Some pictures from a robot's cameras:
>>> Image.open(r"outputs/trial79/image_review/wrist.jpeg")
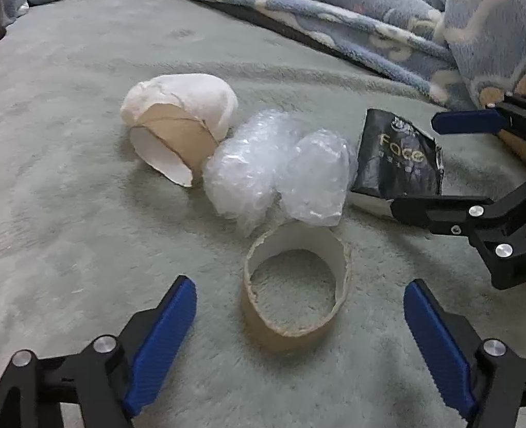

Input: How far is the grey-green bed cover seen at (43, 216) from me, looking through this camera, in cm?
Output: About 14.8 cm.
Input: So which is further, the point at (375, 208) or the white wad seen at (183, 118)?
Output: That would be the point at (375, 208).
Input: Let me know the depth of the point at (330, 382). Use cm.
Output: About 10.8 cm from the camera.
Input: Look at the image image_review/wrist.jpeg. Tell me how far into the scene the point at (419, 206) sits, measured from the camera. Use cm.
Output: Close to 13.9 cm.
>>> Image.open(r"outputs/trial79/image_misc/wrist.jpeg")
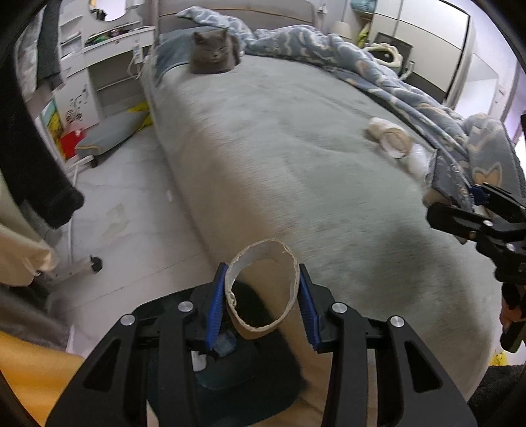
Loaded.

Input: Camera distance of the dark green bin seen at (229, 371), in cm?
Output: Depth: 38.5 cm.
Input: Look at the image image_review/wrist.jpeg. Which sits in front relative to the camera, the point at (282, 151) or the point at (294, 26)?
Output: The point at (282, 151) is nearer the lens.
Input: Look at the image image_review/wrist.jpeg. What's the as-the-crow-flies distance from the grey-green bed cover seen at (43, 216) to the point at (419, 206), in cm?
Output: 20.0 cm
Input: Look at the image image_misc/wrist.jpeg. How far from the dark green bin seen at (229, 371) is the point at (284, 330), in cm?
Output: Roughly 30.8 cm in a straight line.
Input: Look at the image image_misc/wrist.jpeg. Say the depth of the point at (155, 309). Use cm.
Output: I'd say 24.2 cm.
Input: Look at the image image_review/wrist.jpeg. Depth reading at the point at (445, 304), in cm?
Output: Roughly 13.1 cm.
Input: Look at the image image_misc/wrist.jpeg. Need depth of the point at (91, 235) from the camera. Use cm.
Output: Maybe 57.2 cm.
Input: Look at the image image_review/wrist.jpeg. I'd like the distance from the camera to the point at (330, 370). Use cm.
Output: 11.1 cm.
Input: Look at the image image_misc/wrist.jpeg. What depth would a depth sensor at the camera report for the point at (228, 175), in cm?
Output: Around 25.3 cm.
